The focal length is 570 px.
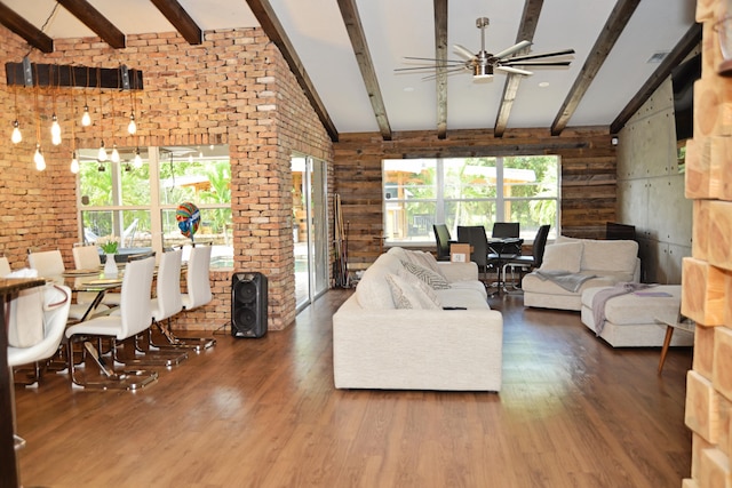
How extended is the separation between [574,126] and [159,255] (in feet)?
22.3

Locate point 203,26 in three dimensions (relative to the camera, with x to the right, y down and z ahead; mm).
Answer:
(-1783, -2377, 6285)

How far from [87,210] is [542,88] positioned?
6.11 m

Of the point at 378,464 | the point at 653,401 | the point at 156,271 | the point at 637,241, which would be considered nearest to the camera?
the point at 378,464

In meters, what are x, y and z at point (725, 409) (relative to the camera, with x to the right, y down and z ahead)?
(1.12, 0.52, 1.79)

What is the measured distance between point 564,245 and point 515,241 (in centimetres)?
96

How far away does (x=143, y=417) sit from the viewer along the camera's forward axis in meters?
3.83

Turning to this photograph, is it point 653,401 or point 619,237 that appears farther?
point 619,237

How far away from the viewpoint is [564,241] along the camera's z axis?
27.4ft

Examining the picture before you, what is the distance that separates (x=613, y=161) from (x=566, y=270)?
2868mm

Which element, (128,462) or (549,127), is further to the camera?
(549,127)

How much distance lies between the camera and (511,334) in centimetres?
603

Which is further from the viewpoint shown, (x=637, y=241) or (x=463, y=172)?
(x=463, y=172)

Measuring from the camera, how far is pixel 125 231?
22.5ft

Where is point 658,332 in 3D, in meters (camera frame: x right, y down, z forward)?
(2.71, 0.82, 5.32)

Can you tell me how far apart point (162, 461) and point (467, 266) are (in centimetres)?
463

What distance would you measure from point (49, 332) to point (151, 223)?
3.59 metres

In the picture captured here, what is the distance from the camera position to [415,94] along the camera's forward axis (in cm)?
820

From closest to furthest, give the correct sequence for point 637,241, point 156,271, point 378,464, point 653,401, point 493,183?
1. point 378,464
2. point 653,401
3. point 156,271
4. point 637,241
5. point 493,183

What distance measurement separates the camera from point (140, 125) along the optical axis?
21.4ft

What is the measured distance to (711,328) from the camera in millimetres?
1864

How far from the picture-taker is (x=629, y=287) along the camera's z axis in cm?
593

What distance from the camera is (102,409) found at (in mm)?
4008
